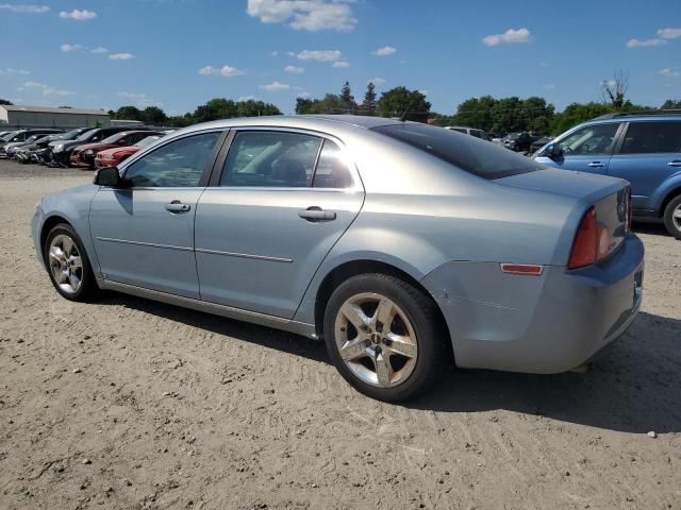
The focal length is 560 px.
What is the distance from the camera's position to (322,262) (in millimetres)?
3244

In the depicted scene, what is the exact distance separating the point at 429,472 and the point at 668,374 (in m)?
1.89

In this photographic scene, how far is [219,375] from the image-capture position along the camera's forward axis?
3586 mm

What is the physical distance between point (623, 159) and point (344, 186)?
6549 millimetres

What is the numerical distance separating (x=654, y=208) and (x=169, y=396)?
7.36 m

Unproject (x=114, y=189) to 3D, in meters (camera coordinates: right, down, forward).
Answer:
(-1.80, -0.52, 4.49)

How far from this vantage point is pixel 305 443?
2.82 m

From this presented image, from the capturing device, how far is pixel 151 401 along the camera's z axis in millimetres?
3266

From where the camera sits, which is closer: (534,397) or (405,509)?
(405,509)

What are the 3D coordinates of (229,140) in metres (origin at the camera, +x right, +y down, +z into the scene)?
(-0.78, -0.80, 3.94)

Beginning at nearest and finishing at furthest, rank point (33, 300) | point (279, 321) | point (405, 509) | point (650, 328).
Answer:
point (405, 509), point (279, 321), point (650, 328), point (33, 300)

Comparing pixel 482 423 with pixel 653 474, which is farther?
pixel 482 423

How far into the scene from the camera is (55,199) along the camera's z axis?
497 cm

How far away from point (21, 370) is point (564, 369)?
3.33m

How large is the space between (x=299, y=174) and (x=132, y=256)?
1636mm

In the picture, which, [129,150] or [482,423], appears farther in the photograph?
[129,150]

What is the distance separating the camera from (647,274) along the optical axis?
580 cm

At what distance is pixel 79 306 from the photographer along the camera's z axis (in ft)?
16.1

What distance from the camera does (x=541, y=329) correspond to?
8.81 ft

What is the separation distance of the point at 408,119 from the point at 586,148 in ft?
17.5

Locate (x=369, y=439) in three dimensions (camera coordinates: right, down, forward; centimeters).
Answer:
(15, 93, 285)

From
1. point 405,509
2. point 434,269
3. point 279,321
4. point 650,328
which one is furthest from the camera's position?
point 650,328

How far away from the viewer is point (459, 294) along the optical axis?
2.83m
